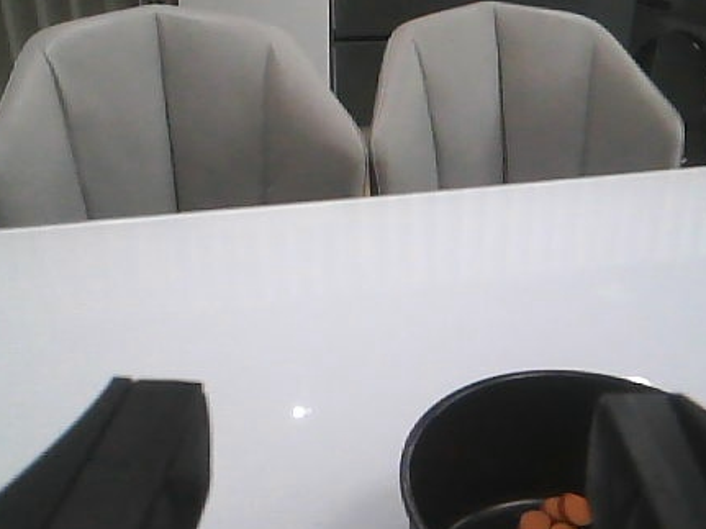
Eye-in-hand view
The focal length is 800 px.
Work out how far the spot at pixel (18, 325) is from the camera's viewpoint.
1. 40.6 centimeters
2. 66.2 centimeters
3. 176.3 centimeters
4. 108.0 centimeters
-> 2.
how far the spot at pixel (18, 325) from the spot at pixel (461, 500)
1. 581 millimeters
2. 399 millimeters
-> 2.
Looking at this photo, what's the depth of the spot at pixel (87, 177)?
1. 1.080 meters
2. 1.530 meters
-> 1.
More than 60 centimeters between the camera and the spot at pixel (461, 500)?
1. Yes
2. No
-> 2.
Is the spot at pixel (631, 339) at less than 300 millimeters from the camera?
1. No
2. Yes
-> 1.
